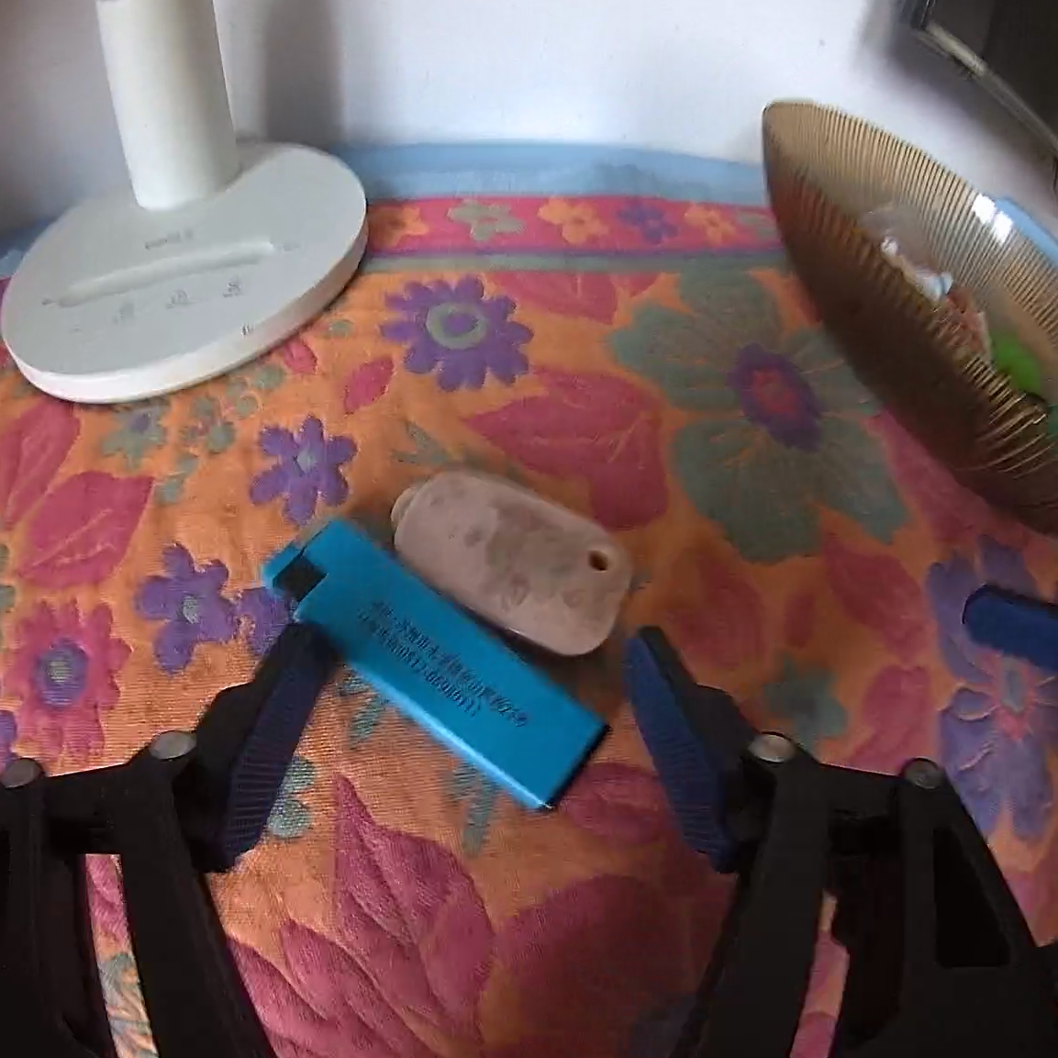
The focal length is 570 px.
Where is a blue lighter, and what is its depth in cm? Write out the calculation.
Position in the image: (439, 665)
Endpoints: (394, 705), (466, 613)
Apparent size = sqrt((466 - 394)^2 + (705 - 613)^2) = 117 px
Actual size: about 2.5 cm
Distance = focal length * actual size / apparent size = 570 * 2.5 / 117 = 12.2 cm
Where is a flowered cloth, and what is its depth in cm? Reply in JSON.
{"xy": [706, 445], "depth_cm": 16.4}
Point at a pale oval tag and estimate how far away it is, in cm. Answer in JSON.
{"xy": [522, 578], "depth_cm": 12.6}
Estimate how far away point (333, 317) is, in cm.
17.9
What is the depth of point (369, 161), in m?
0.251
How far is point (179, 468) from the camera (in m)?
0.144
